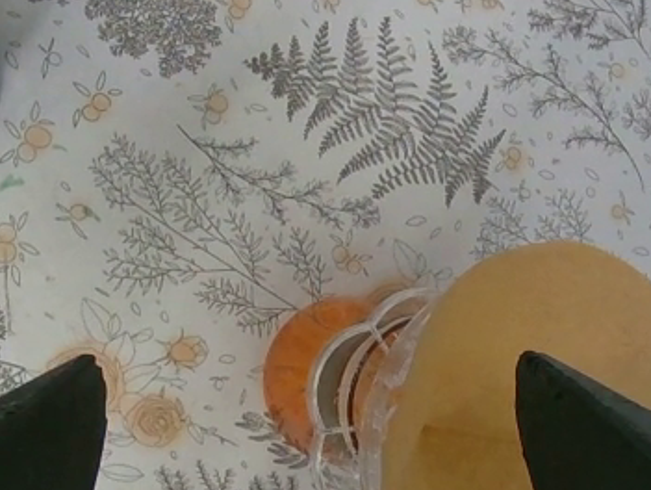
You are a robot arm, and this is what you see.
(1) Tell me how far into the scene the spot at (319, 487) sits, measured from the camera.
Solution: 384 mm
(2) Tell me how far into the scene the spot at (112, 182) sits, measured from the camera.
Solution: 378 mm
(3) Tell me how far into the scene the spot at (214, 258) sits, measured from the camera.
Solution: 388 mm
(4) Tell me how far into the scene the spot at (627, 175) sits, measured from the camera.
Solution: 461 mm
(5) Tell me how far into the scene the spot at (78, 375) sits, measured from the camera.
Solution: 130 mm
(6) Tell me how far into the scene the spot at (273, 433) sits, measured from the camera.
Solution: 387 mm
